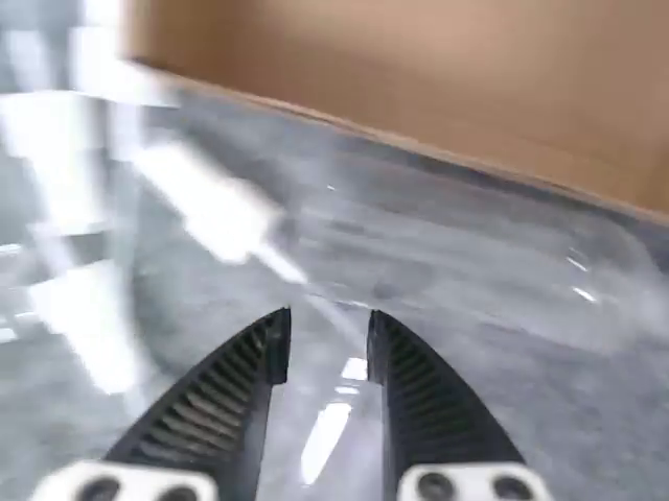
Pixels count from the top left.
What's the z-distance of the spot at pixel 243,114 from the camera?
6.0 inches.
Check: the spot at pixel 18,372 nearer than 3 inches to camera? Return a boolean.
False
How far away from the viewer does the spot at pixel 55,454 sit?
7.1 inches.
